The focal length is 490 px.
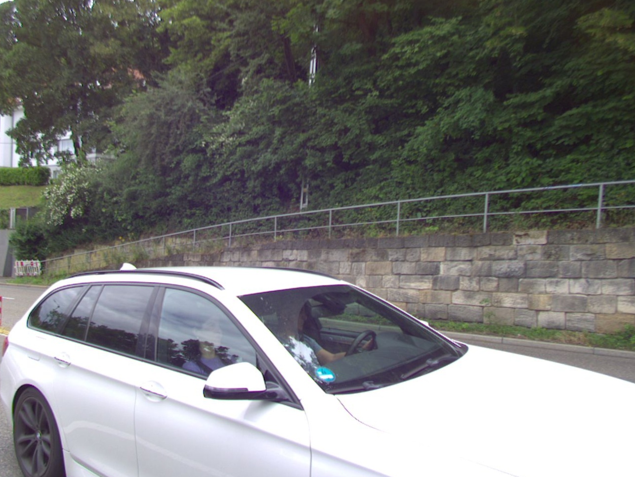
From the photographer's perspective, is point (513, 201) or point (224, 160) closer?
point (513, 201)

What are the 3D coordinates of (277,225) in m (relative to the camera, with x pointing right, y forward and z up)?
(-1.35, 16.31, 0.41)

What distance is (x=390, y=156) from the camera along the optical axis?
1370cm

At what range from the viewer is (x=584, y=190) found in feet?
36.2

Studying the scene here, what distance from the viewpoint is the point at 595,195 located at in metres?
11.2

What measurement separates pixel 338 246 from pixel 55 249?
20.1m

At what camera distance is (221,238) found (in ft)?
59.0

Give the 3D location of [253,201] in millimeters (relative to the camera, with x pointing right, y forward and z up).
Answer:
(-2270, 17148, 1263)

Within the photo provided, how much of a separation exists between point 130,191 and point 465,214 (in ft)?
48.5

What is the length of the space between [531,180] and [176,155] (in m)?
12.9

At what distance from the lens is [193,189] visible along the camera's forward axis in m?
18.6

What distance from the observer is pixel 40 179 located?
39621mm

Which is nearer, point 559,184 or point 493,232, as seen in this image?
point 493,232

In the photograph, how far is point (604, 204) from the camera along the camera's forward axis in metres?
11.0

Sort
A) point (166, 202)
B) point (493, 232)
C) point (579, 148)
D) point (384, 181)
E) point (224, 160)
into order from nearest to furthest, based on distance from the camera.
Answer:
point (493, 232) < point (579, 148) < point (384, 181) < point (224, 160) < point (166, 202)

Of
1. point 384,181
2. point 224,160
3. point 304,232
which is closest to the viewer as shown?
point 384,181

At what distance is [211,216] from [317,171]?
577 cm

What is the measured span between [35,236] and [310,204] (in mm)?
19825

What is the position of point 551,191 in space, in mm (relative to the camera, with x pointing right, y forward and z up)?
(5036, 11606, 981)

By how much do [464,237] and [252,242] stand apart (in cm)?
800

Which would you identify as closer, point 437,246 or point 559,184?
point 437,246

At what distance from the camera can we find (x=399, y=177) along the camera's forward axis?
533 inches

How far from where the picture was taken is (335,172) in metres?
15.0
